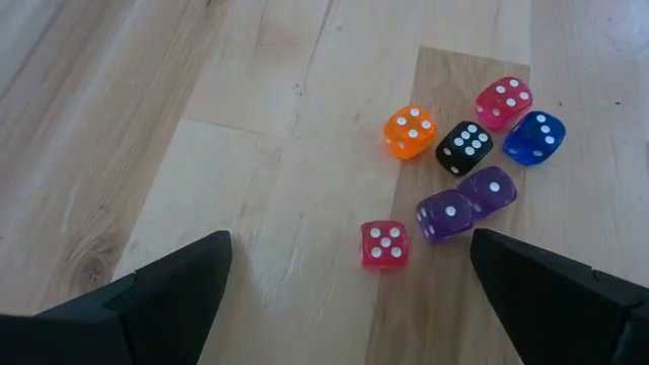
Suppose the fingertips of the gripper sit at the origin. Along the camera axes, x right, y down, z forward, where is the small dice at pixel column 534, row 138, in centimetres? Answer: (6.1, -3.5, 0.1)
